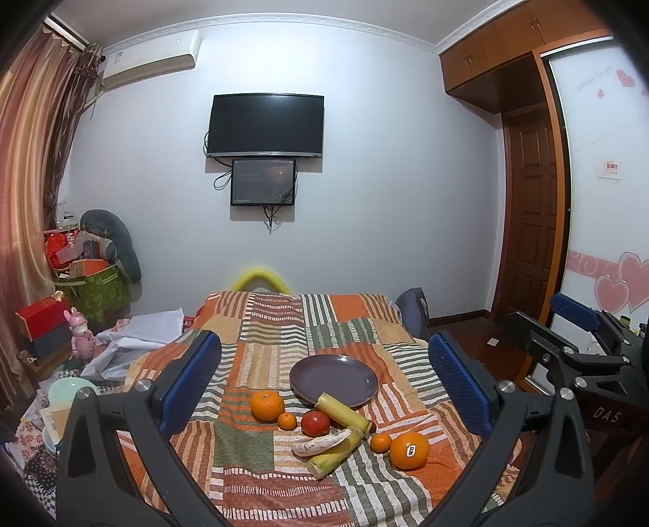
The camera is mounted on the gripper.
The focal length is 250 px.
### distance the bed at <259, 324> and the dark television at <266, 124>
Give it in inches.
48.2 in

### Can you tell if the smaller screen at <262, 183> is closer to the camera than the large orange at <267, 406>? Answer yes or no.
no

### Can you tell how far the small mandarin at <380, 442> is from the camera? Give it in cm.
32.1 cm

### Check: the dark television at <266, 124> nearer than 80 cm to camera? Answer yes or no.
no

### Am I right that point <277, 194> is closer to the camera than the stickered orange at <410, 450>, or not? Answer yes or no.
no

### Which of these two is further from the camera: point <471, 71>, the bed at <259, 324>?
point <471, 71>

